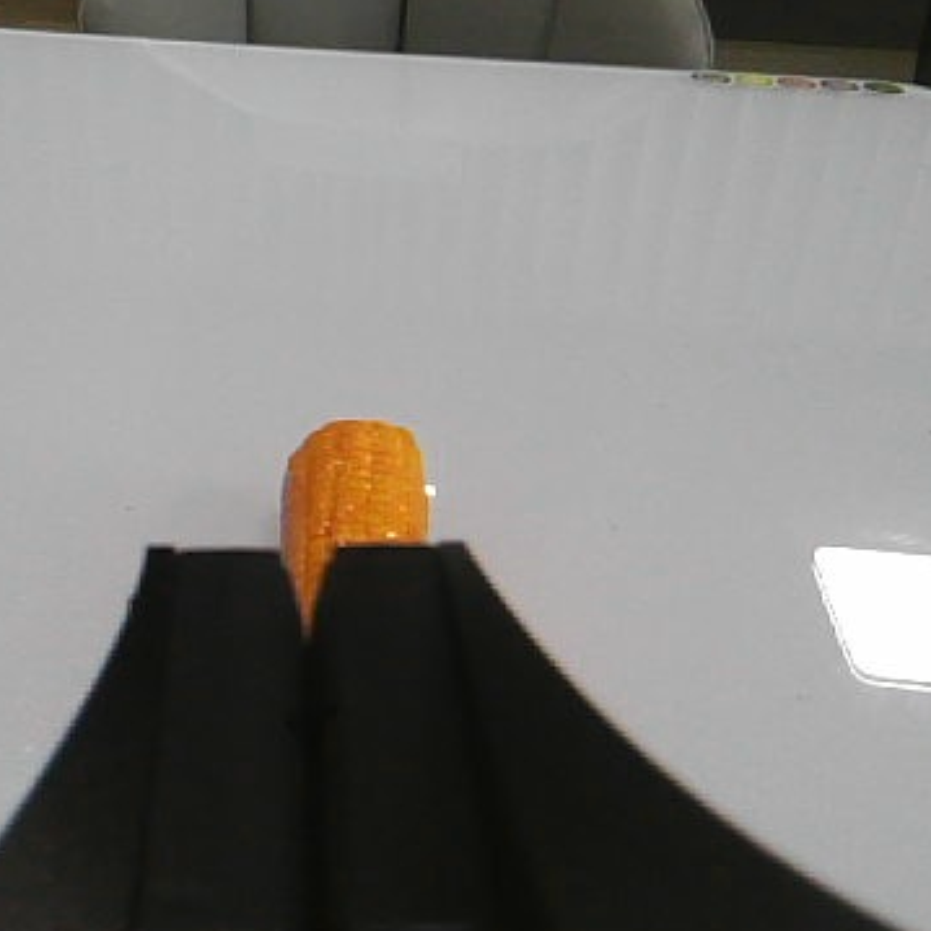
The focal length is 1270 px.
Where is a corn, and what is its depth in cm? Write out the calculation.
Position in the image: (356, 488)
Opposite edges: (281, 526), (426, 514)
Apparent size = √((426 - 281)² + (526 - 514)²) = 145 px
Physical size ≈ 4.1 cm
Depth = focal length · physical size / apparent size = 1270 · 4.1 / 145 = 35.9 cm
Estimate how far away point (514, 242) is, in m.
0.615
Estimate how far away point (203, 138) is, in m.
0.728
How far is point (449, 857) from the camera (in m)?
0.077
